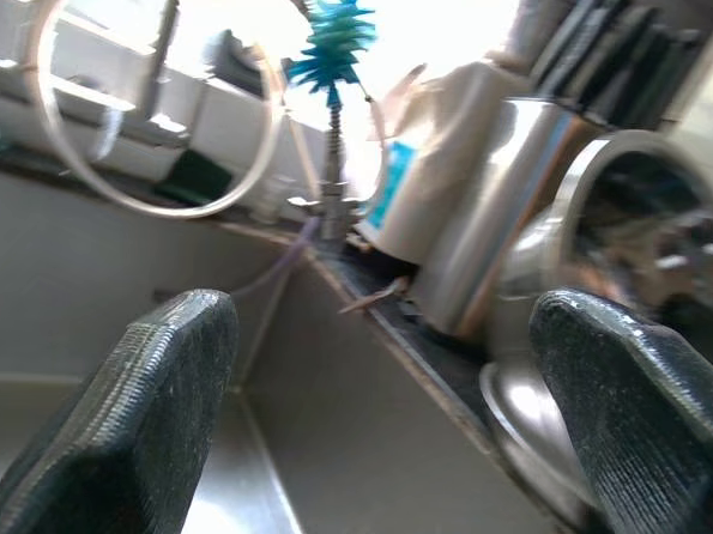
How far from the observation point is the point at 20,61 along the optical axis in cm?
39.6

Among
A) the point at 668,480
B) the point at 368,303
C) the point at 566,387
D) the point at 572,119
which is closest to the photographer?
the point at 668,480

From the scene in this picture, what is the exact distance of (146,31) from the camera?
46.4 cm

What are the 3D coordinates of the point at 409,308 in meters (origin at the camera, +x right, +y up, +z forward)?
(0.053, -0.042, 0.484)

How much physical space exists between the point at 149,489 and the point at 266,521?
1.558 feet

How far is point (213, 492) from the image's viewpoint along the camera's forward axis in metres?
0.48

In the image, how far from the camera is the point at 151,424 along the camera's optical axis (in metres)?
0.06

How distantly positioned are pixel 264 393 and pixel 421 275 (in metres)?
0.24

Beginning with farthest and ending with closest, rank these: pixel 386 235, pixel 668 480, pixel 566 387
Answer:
pixel 386 235, pixel 566 387, pixel 668 480

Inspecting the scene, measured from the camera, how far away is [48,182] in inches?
16.83

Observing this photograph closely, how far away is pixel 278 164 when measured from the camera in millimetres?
587

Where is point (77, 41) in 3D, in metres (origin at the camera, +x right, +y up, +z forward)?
(-0.269, 0.218, 0.453)

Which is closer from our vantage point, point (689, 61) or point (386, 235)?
point (689, 61)

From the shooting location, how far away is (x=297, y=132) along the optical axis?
0.60m

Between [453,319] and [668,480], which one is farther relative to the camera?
[453,319]

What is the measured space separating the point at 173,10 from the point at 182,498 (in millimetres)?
476

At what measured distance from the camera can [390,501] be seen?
38.2 centimetres

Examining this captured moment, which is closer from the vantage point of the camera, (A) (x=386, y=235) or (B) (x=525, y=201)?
(B) (x=525, y=201)

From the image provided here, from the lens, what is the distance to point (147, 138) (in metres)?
0.47

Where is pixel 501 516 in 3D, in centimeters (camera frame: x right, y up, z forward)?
(9.4, -16.2, 30.4)

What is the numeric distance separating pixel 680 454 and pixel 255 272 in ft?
1.76

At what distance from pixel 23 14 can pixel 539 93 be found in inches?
18.60

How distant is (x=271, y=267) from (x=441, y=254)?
21.3 cm
